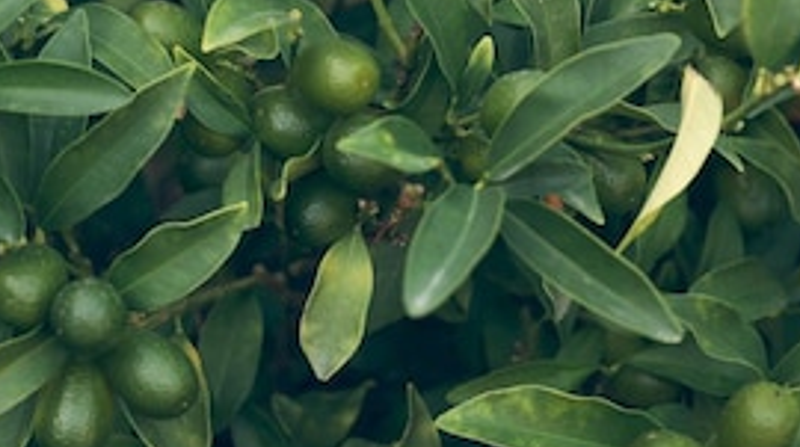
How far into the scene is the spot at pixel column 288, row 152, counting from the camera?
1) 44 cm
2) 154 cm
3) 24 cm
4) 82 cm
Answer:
4
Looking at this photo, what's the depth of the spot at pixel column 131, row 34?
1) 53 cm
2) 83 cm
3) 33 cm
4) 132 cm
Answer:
2
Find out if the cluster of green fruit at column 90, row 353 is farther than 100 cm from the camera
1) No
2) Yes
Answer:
1
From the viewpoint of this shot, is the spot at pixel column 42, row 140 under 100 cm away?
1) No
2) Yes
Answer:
2
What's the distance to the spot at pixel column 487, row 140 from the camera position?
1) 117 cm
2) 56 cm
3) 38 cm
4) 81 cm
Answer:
4
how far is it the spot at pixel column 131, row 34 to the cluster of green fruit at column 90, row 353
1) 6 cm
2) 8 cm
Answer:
2
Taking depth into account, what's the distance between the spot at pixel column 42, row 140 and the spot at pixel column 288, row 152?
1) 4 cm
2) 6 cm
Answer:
2
